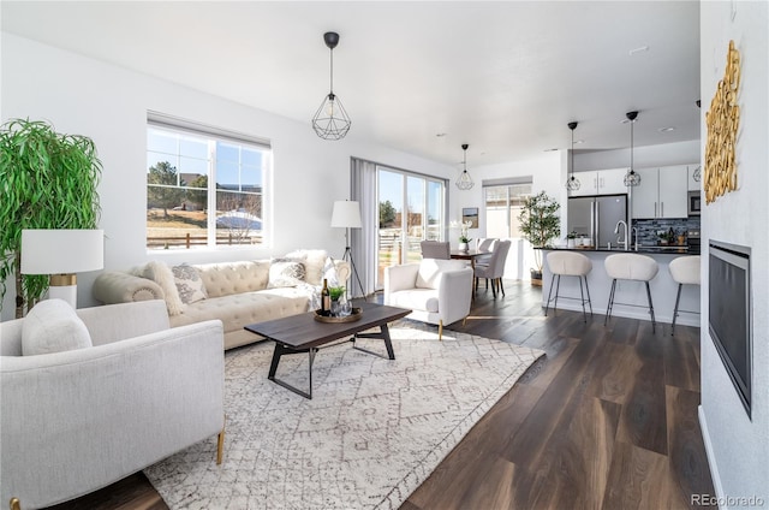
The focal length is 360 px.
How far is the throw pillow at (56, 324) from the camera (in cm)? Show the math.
Edge pixels: (21, 337), (91, 338)
True span ≈ 27.9 cm
Apparent span = √((91 − 21)² + (338 − 337)²) = 70 px
Depth = focal length × true span / apparent span = 360 × 27.9 / 70 = 143.5 cm
